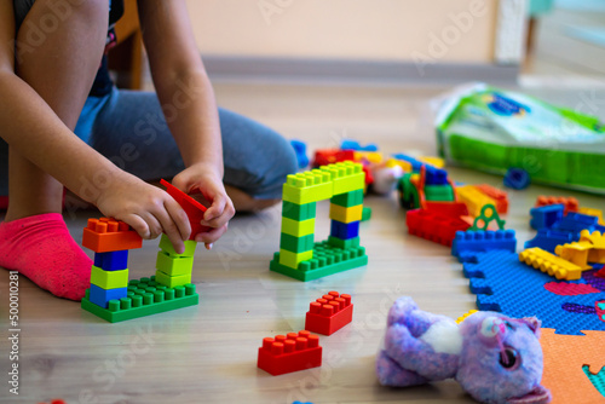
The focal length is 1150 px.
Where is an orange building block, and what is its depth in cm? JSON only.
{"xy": [109, 236], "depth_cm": 118.1}
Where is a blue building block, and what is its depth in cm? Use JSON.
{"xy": [482, 242], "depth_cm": 148.6}
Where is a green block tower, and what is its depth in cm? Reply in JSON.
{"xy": [304, 219], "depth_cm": 134.6}
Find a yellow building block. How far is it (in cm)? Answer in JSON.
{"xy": [551, 264], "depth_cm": 141.4}
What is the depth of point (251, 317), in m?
1.248
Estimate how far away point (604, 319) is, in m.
1.286
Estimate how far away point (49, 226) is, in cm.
130.7
